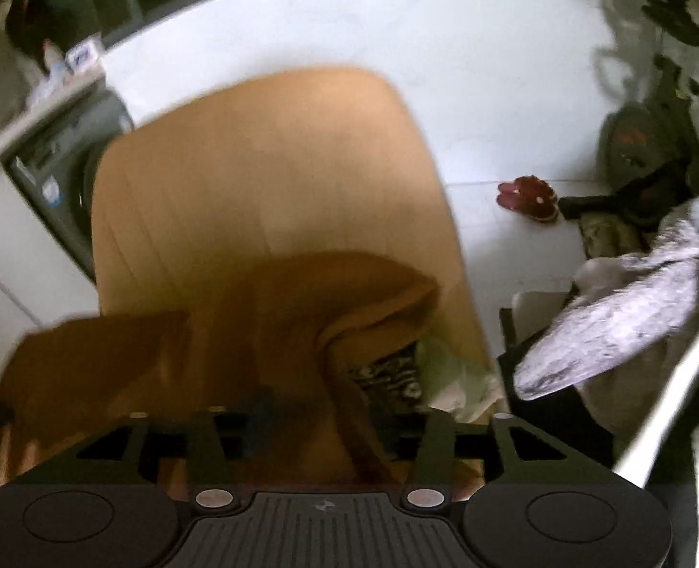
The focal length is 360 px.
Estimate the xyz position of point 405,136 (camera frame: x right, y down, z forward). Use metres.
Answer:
(0.052, -0.134, 0.307)

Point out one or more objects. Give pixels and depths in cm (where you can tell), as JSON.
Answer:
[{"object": "sweater", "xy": [266, 319]}, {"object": "chair", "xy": [266, 165], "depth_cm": 32.8}, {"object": "pale grey garment", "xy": [626, 319], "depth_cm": 22.5}, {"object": "patterned garment", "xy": [391, 372]}, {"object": "pale green cloth", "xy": [453, 372], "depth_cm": 25.9}]

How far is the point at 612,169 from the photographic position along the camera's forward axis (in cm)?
103.8

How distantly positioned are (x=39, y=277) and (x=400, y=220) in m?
1.077

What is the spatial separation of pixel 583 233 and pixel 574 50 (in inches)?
26.39

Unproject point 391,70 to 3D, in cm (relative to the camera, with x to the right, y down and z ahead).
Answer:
(15.2, -72.6, 106.2)

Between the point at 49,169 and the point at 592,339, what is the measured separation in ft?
4.230

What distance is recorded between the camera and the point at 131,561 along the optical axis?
0.034m

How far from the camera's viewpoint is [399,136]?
0.306 m

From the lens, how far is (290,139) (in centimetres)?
31.7

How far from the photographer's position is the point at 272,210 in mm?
341

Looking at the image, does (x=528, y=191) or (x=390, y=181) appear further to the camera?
(x=528, y=191)

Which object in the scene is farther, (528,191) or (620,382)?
(528,191)

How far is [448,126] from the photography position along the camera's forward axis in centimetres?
119.9

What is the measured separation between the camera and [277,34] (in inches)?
38.02

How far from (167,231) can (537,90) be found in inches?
50.74

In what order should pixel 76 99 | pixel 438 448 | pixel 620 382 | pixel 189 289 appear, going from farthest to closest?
pixel 76 99
pixel 189 289
pixel 620 382
pixel 438 448

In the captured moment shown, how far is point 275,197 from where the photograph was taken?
0.336 meters
